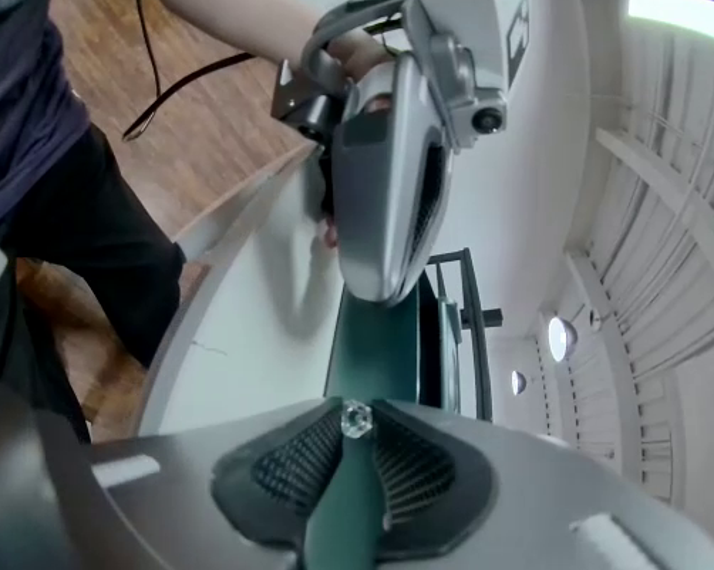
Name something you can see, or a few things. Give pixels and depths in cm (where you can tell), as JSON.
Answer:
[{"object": "small clear knob", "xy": [354, 420]}, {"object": "green panel", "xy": [373, 339], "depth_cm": 15.7}]

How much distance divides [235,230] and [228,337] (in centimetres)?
7.3

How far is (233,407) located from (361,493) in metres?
0.10

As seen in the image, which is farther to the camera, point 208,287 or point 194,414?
point 208,287

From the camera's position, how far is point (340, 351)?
0.16 meters

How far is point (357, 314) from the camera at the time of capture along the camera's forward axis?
0.18 meters

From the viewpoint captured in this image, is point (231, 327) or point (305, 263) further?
point (305, 263)

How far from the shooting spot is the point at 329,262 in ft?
0.65

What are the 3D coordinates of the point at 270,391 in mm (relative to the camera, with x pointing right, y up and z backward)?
(-51, -62, -113)

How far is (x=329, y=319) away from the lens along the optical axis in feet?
0.61

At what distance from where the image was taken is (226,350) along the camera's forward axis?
0.09m

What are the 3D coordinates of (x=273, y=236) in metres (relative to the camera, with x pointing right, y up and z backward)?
(-0.054, 0.032, -0.134)

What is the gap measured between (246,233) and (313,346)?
0.304 feet

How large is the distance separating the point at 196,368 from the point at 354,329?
0.12 meters

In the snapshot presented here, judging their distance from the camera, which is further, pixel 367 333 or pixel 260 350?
pixel 367 333

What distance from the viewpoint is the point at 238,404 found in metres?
0.09

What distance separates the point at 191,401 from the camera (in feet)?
0.23

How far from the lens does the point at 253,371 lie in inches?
4.11
